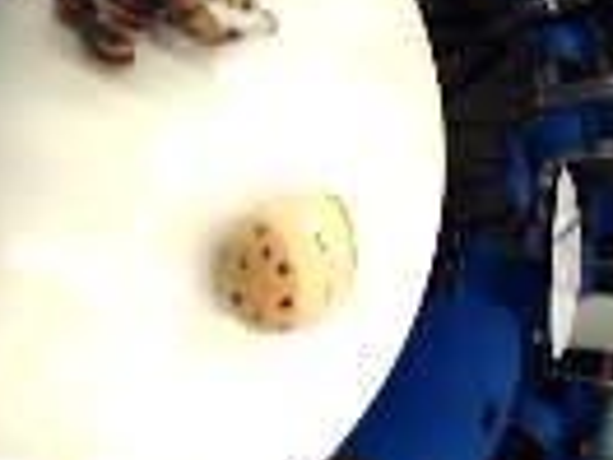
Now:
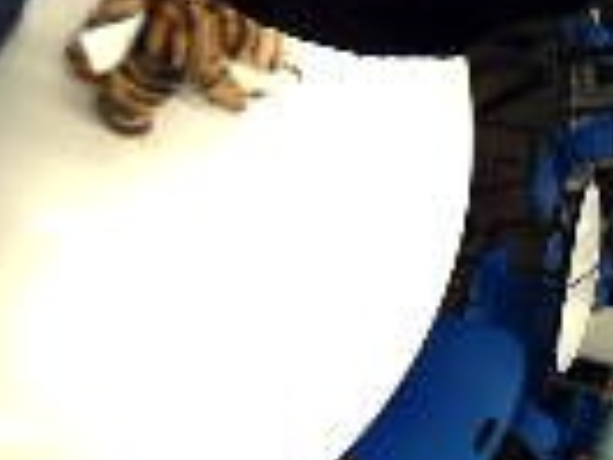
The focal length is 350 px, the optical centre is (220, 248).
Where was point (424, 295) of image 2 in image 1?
[419, 263]
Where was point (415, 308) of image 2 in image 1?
[410, 272]
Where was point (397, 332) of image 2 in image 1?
[395, 290]
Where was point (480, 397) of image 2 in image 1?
[482, 366]
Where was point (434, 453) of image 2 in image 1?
[443, 433]
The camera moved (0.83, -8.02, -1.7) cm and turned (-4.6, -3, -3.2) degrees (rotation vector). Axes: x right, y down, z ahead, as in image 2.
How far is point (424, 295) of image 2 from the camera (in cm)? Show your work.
Same point in image 1: (419, 263)
Lens distortion: too large to triangulate
Depth by eye ≈ 49.1 cm
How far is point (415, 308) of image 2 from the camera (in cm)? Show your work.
Same point in image 1: (410, 272)
Lens distortion: too large to triangulate
Depth by eye ≈ 48.5 cm
